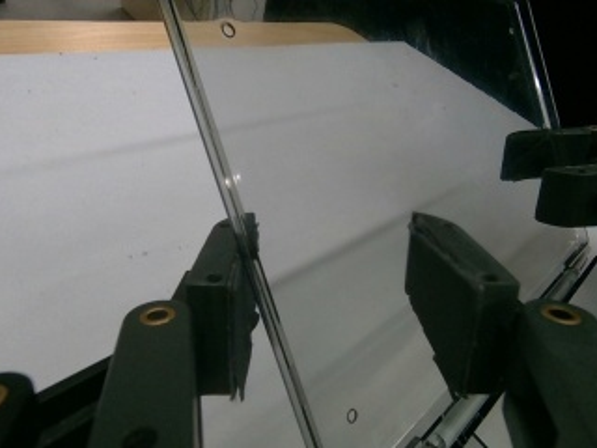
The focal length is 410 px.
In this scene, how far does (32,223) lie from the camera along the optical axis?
164 mm

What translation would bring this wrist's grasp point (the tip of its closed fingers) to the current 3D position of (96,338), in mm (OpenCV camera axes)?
(-78, 33, 25)

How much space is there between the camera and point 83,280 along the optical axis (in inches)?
6.01

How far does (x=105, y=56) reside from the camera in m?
0.27

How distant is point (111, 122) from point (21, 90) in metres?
0.05

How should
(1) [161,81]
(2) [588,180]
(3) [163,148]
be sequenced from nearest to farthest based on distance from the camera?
(2) [588,180] → (3) [163,148] → (1) [161,81]

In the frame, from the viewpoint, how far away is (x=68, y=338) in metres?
0.14

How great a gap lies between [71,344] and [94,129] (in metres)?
0.13

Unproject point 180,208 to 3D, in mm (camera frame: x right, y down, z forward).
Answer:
(-57, -8, 195)

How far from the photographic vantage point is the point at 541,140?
19.2 cm

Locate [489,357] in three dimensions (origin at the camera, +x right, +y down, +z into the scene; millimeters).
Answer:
(31, 22, 66)

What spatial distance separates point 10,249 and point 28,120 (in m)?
0.09

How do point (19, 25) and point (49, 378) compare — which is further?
point (19, 25)

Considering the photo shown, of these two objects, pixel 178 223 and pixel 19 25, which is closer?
pixel 178 223

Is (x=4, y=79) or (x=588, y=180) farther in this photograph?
(x=4, y=79)

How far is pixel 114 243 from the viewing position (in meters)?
0.17

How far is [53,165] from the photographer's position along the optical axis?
189 mm

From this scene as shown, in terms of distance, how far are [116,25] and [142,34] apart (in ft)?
0.08

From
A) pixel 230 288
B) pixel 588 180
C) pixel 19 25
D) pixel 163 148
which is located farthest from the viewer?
pixel 19 25

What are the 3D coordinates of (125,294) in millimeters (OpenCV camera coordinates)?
(-67, 27, 155)

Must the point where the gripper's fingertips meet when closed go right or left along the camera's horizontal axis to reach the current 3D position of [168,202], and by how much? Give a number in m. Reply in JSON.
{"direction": "left", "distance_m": 0.070}

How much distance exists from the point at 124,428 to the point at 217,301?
2.9cm

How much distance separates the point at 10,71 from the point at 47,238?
132 mm

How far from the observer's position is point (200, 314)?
0.235ft

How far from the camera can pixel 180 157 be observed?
0.22 m

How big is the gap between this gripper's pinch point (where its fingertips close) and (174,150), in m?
0.14

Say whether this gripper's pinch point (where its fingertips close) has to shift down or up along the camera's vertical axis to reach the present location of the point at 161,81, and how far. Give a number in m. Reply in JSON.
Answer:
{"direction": "up", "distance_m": 0.104}
